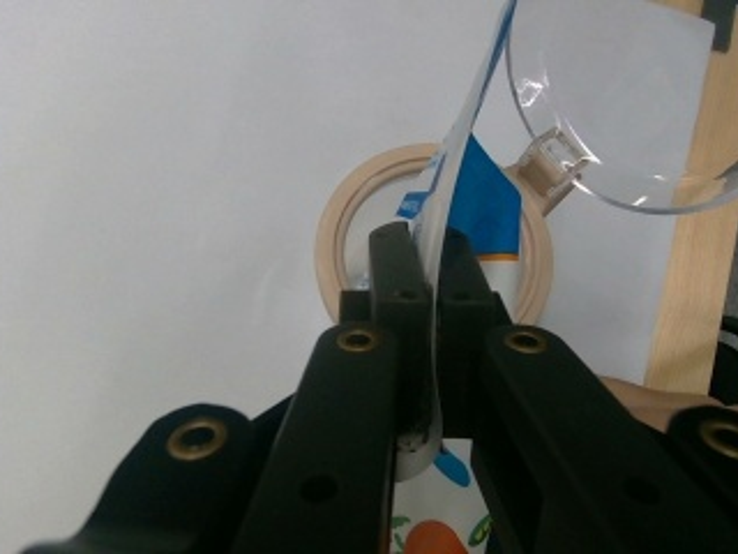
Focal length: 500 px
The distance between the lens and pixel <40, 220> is 26 cm.
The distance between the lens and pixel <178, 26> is 29 cm.
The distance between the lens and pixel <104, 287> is 26 cm.
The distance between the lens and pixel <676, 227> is 28 cm.
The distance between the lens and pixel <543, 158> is 16 cm.
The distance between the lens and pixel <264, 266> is 26 cm.
